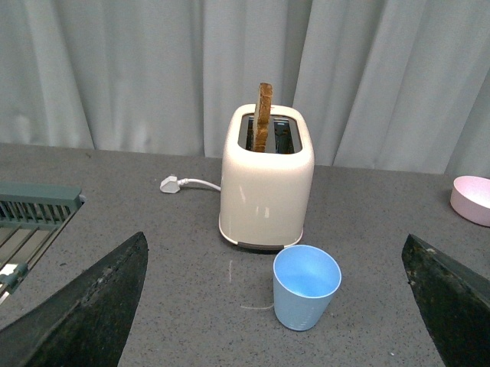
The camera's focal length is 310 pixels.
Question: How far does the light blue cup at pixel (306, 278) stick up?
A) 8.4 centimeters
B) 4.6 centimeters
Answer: A

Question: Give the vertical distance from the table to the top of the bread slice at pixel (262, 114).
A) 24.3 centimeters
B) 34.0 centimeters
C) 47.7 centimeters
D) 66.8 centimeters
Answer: A

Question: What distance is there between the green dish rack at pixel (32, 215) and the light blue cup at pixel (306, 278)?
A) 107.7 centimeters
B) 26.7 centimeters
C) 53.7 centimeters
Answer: C

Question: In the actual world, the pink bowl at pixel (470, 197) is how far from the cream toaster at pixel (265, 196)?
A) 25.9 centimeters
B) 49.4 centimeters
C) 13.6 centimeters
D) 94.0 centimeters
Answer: B

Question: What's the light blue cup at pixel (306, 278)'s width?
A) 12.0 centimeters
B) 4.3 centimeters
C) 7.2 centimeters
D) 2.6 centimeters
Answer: C

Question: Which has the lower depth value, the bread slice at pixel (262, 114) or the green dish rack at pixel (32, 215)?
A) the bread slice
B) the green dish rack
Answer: A

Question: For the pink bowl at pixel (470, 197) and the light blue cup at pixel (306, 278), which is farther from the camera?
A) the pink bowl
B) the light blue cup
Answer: A

